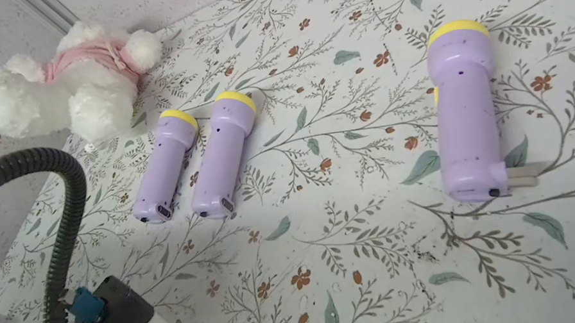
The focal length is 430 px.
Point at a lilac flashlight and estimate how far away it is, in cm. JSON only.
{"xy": [176, 131], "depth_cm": 49.5}
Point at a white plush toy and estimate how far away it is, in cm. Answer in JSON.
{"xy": [17, 102], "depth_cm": 51.6}
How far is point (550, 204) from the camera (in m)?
0.26
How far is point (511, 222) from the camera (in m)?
0.26
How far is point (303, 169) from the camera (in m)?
0.39
